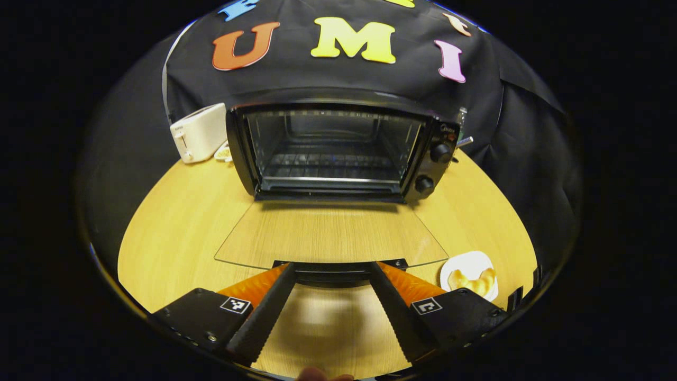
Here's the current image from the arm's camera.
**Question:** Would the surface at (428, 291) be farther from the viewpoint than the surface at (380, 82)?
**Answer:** nope

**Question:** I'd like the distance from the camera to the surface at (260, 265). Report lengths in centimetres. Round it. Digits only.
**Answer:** 19

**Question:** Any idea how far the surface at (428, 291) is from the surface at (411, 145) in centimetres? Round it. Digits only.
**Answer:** 21

